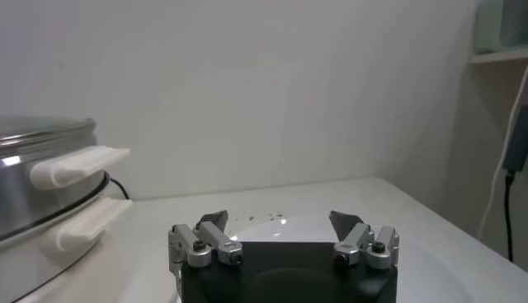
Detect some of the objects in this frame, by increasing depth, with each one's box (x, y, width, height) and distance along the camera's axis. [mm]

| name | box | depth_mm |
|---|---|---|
| white plate | [232, 212, 245, 91] | 334 |
| pale green box | [475, 0, 53, 54] | 617 |

